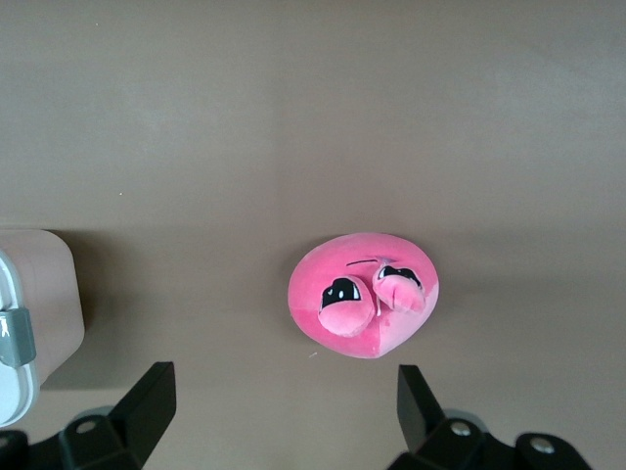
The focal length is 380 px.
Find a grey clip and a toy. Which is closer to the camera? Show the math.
Grey clip: at (18, 352), depth ≈ 41.7 cm
Toy: at (364, 289), depth ≈ 37.3 cm
Comparison: 37.3 < 41.7
Closer: toy
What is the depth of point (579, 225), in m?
0.515
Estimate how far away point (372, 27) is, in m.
0.482
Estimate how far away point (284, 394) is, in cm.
58.2
